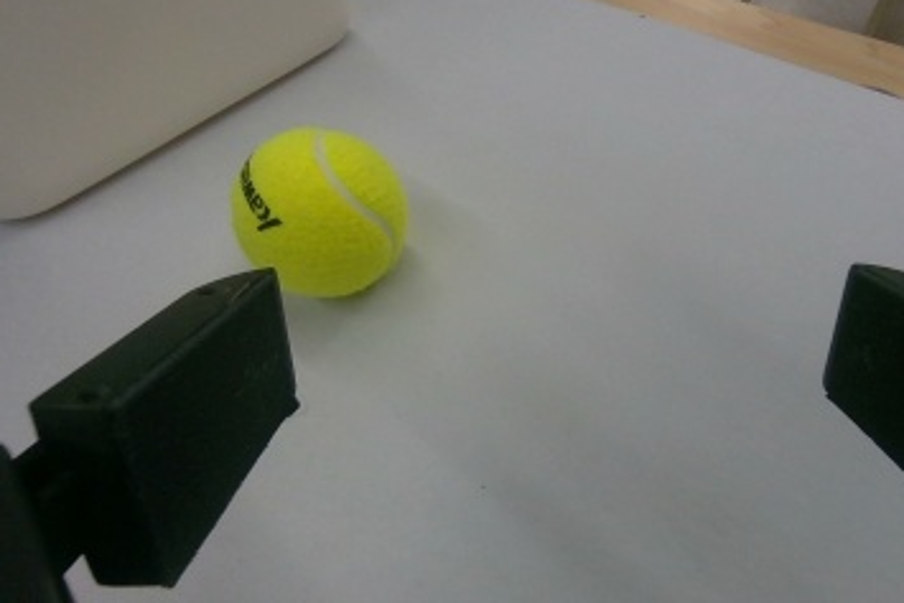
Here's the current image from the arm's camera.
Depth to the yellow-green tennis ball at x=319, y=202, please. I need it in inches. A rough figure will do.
~8 inches.
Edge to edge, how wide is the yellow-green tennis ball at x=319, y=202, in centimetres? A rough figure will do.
~6 centimetres.
